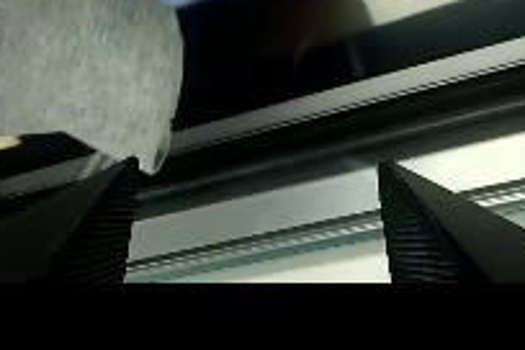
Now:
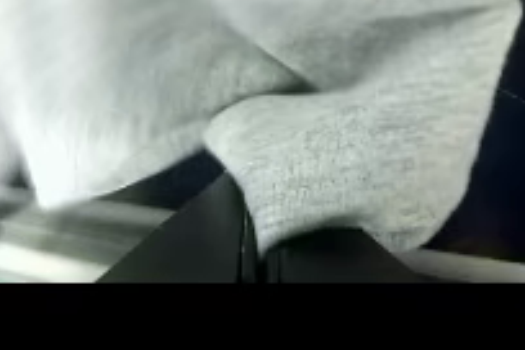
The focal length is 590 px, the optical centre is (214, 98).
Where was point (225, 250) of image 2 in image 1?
on the gripper
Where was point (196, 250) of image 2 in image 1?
on the gripper
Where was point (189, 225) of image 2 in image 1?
on the gripper
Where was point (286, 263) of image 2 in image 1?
on the gripper
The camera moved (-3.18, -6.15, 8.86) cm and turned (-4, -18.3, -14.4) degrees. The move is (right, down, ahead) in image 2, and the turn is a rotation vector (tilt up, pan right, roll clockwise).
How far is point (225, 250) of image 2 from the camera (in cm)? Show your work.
In image 1: it moves with the camera, so can't triangulate
Depth by eye ≈ 11.1 cm
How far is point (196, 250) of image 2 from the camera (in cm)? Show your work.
In image 1: it moves with the camera, so can't triangulate
Depth by eye ≈ 10.6 cm
